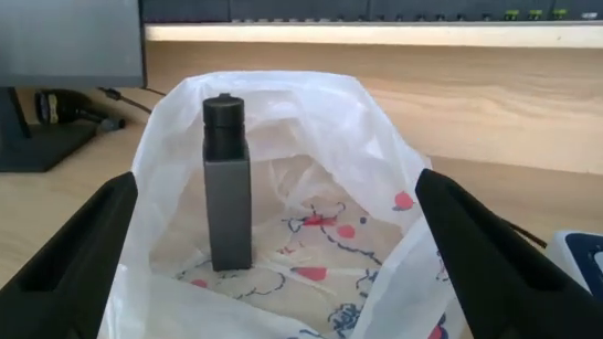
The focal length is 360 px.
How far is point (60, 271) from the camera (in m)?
0.083
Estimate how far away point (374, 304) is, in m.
0.214
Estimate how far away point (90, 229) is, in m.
0.092
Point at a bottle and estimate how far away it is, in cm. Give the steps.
Position in the image: (228, 188)
Opposite edges: (204, 183), (249, 181)
Apparent size = sqrt((249 - 204)**2 + (183 - 181)**2) = 45 px
Physical size ~ 3.4 cm
Distance = focal length * physical size / apparent size = 360 * 3.4 / 45 = 27.2 cm
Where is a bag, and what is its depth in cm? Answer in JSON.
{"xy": [385, 198], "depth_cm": 32.9}
